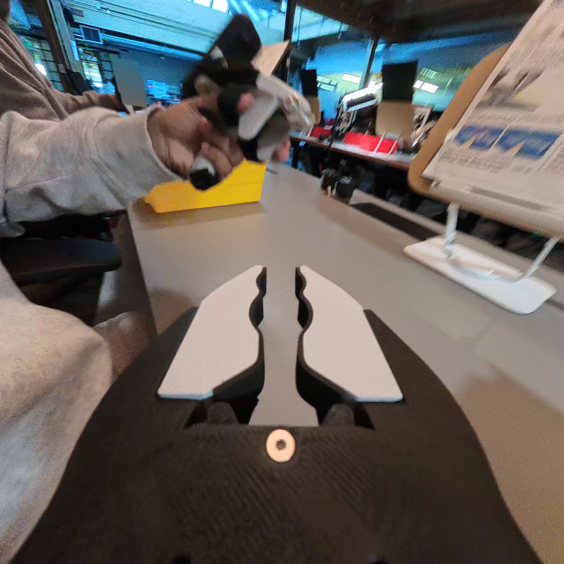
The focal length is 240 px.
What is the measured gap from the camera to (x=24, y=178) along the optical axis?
279 mm

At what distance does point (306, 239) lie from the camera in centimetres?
49.9

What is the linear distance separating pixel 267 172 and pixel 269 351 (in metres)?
0.893

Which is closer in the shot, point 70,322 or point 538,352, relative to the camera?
point 70,322

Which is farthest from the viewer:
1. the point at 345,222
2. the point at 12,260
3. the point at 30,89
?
the point at 30,89

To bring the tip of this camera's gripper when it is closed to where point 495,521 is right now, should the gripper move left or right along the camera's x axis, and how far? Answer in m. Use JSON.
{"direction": "right", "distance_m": 0.040}

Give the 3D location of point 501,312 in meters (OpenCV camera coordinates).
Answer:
(0.341, 0.048, 0.367)

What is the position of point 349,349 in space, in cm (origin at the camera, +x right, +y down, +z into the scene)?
(2.2, 2.2, 7.8)

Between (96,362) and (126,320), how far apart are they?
0.490ft

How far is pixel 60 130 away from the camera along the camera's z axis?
27.0 cm

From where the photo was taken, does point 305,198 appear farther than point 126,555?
Yes

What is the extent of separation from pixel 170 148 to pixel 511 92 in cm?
49.8

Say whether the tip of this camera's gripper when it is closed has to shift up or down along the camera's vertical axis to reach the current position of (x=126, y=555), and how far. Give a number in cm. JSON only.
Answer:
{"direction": "down", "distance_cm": 5.0}

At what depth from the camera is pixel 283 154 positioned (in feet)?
0.847

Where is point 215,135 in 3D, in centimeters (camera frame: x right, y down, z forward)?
(-7.3, -16.2, 26.2)

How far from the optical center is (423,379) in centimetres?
6.9

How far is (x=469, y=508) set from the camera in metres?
0.043

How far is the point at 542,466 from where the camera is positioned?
0.197 m

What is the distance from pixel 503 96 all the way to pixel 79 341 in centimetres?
63.8

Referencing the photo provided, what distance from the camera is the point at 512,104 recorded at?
353 millimetres

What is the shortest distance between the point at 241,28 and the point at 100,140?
0.668 ft

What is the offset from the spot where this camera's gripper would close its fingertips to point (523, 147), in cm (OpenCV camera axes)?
(34.4, -18.4, 19.1)

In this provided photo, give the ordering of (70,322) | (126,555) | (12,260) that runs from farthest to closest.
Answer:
(12,260), (70,322), (126,555)

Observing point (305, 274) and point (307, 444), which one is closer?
point (307, 444)

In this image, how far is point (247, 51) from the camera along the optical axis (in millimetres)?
285

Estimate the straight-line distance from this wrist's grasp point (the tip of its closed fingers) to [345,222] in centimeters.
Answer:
50.8

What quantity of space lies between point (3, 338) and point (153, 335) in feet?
0.364
